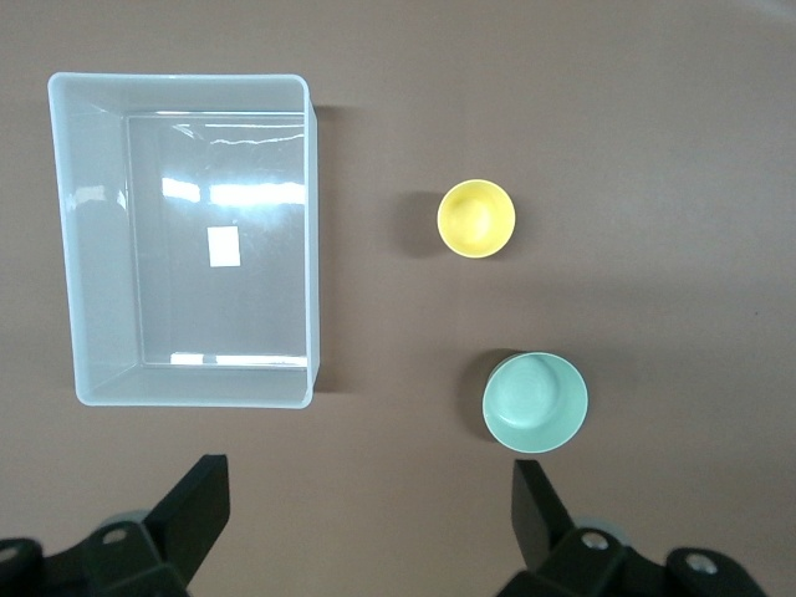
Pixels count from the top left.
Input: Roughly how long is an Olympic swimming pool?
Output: An Olympic swimming pool is 50 metres long.
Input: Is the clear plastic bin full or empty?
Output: Empty
Input: Work out how the tool tip must move in its own frame to touch the yellow cup at (475, 219). Use m. Reply in plain English.
Output: You'd move 0.094 metres right, 0.124 metres up and 0.402 metres forward.
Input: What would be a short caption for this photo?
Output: Plastic bin and two cups, from above
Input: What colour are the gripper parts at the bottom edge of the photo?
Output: The gripper parts are black.
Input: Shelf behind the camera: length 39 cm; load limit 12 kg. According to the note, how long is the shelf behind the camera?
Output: The shelf is 39 cm long.
